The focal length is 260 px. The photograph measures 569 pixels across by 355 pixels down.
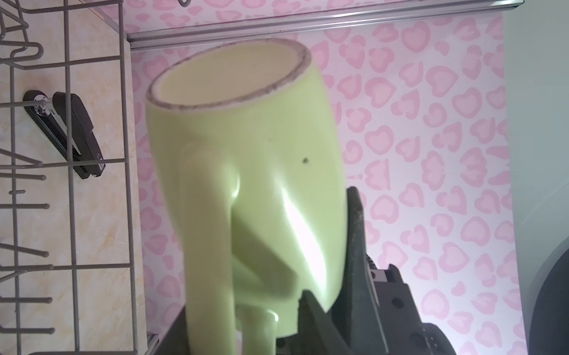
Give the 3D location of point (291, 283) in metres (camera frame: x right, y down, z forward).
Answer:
(0.001, 0.036, 0.098)

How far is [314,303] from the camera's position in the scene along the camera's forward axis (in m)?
0.088

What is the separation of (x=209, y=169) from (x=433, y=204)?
77.7cm

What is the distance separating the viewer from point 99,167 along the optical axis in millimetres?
401

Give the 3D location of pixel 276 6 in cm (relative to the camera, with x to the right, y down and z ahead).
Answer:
(-2.3, -37.4, 58.4)

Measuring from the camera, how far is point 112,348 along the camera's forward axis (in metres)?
0.482

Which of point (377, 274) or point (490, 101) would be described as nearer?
point (377, 274)

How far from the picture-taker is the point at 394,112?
703 millimetres

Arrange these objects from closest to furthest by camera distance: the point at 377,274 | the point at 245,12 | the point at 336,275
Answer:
the point at 336,275 → the point at 377,274 → the point at 245,12

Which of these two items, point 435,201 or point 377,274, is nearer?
point 377,274

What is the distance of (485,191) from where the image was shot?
741 millimetres

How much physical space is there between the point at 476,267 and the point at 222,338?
866 mm

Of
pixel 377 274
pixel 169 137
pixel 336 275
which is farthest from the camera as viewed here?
pixel 377 274

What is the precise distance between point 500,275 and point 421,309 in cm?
21.4

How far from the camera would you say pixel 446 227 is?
29.15 inches

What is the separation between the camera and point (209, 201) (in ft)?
0.216

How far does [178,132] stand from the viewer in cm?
7.0

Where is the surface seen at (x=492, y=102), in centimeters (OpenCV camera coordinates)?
(51.6, -18.2, 72.2)

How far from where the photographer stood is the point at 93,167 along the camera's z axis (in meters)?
0.393

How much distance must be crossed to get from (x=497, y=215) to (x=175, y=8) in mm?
920

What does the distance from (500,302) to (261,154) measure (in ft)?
3.059

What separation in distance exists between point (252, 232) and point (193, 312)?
26mm

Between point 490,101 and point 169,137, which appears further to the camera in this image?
point 490,101
